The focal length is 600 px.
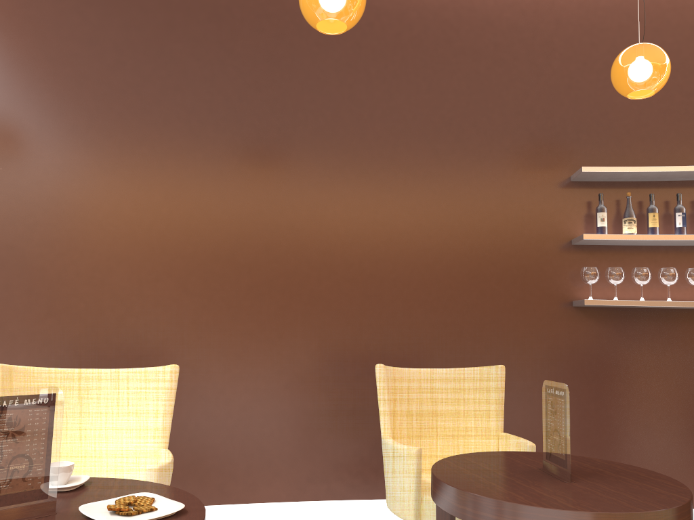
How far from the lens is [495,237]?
412 cm

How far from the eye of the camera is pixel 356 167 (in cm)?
407

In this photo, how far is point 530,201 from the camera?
164 inches

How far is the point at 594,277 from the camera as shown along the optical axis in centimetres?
391

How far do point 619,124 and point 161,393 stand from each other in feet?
11.4

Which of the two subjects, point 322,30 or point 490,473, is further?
point 322,30

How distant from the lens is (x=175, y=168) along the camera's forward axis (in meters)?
3.78

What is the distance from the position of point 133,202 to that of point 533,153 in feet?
8.82

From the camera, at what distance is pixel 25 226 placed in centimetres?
348

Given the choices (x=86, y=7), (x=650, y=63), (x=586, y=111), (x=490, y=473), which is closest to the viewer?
(x=490, y=473)

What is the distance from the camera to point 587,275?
3.91 metres

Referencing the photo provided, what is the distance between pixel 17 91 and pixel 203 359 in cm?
193

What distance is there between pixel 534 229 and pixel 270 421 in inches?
85.9

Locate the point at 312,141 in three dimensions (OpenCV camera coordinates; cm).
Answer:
(-23, -80, 403)

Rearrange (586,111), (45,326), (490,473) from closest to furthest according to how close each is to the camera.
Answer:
(490,473) → (45,326) → (586,111)

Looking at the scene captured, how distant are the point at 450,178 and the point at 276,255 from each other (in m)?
1.31

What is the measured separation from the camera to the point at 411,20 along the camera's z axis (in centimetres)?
425

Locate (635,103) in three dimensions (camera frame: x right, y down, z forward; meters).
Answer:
(2.01, -1.09, 4.18)

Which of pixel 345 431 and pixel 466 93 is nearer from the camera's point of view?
pixel 345 431

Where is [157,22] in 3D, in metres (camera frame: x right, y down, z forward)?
(-1.21, -1.52, 3.84)

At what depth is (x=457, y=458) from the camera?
2.42 m

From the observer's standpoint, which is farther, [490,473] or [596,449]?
[596,449]

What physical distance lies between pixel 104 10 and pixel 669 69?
131 inches
